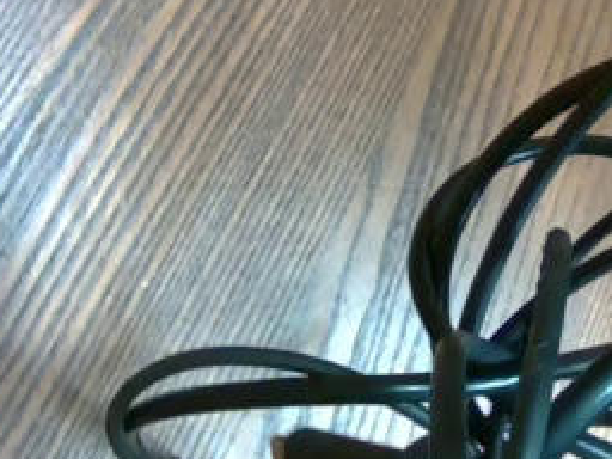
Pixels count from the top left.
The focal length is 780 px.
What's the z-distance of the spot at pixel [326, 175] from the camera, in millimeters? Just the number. 250
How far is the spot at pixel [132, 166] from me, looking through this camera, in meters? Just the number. 0.22
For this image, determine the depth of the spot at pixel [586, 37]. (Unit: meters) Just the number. 0.30
